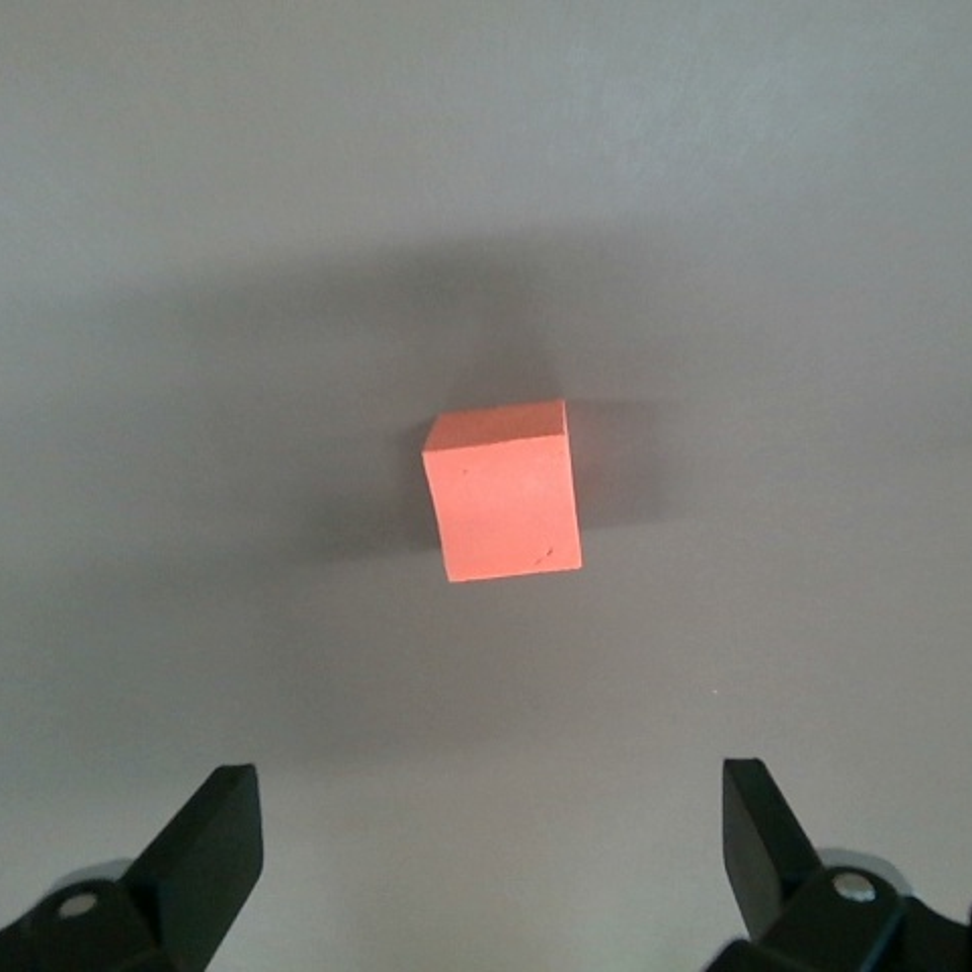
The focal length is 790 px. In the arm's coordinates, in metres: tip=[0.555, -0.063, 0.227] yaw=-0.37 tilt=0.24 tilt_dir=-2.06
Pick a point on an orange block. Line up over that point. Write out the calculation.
Orange block: at (501, 493)
Spot straight below the gripper: (524, 487)
Gap right in the picture ~ -0.010 m
Gap up in the picture ~ -0.002 m
Picture right, in the arm's axes = (cos(yaw), sin(yaw)) = (cos(-0.37), sin(-0.37)) = (0.932, -0.362)
Picture up, in the arm's axes = (-sin(yaw), cos(yaw)) = (0.362, 0.932)
Move = gap right * picture right + gap up * picture up = -0.010 * (0.932, -0.362) + (-0.002) * (0.362, 0.932) = (-0.010, 0.002) m
New position = tip + move = (0.555, -0.063) + (-0.010, 0.002) = (0.545, -0.061) m
Length of the move = sqrt((-0.010)**2 + 0.002**2) = 0.010 m
Lined up already (within 0.02 m)? 0.010 < 0.02, so yes
